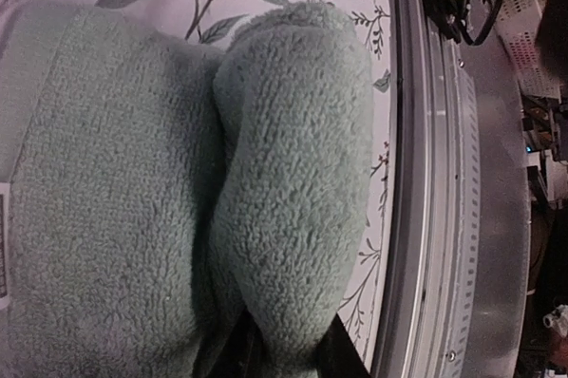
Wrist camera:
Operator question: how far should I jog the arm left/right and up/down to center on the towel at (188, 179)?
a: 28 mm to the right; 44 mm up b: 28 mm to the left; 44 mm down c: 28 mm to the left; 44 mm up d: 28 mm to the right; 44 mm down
c
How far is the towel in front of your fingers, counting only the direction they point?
12 mm.
